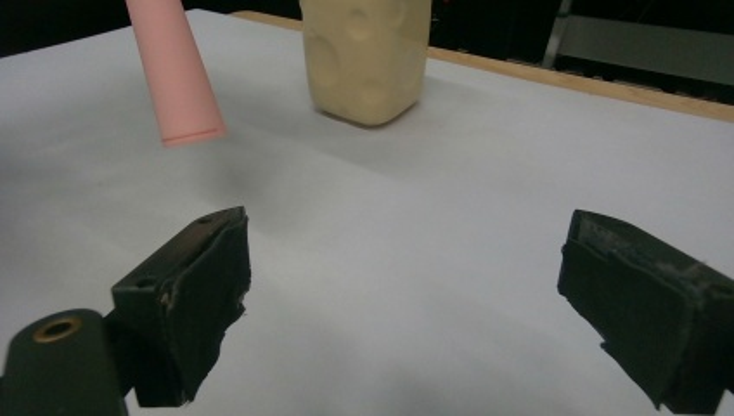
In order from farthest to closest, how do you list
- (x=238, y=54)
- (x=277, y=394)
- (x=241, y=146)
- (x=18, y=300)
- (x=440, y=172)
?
(x=238, y=54), (x=241, y=146), (x=440, y=172), (x=18, y=300), (x=277, y=394)

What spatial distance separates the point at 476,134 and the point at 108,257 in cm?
26.7

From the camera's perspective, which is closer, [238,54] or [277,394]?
[277,394]

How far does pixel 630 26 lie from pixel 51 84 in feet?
5.571

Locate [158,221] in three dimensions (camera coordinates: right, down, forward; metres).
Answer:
(-0.128, 0.008, 0.230)

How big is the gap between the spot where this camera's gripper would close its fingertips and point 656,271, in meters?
0.063

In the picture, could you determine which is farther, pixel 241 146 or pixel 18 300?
pixel 241 146

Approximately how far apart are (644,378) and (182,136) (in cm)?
18.3

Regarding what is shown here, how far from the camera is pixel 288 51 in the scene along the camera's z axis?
1.499ft

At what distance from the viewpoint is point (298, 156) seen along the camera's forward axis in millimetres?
282

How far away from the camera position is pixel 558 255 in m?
0.206

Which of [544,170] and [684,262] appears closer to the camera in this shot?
[684,262]

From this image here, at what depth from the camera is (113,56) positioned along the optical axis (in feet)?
1.478

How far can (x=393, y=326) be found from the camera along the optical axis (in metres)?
0.175

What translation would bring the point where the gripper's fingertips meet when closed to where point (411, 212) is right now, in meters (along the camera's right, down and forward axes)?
(0.019, -0.004, 0.122)

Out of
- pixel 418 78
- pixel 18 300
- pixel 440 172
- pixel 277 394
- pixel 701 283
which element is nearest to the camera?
pixel 701 283

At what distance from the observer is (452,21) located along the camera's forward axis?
168.1 centimetres

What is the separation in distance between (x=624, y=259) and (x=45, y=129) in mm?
412

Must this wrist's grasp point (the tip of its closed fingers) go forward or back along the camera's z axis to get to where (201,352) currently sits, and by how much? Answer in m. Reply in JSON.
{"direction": "back", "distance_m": 0.042}

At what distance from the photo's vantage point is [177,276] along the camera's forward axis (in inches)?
2.51

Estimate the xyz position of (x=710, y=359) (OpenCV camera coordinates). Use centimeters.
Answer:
(5.6, 2.5, 6.1)

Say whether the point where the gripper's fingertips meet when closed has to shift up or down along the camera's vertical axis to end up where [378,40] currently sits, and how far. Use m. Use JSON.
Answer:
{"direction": "up", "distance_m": 0.122}

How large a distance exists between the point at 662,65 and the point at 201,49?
1606 millimetres

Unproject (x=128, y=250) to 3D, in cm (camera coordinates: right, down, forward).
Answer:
(-13.5, 2.4, 21.2)

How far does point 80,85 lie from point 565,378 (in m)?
0.486

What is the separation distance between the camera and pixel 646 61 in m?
1.391

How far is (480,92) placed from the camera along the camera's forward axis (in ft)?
1.200
